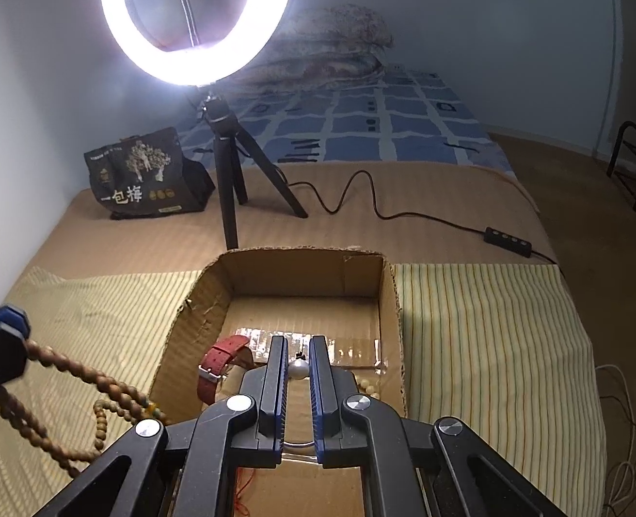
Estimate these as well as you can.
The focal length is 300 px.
Are the camera and the striped yellow cloth at x=488, y=333 separated by more than 47 cm? (yes/no)
Answer:
No.
Give me the range from the camera to the black bag at x=144, y=178. A rough figure will do.
Answer:
42 cm.
Does the surface at x=250, y=308 fall at a range of less than 50 cm from the camera? (yes/no)
Answer:
Yes.
I want to know how far the surface at x=379, y=132 is from the camera. A rough figure will do.
Answer:
63 cm.
The box at x=304, y=266 closer than 20 cm to the lens? (yes/no)
Answer:
No.
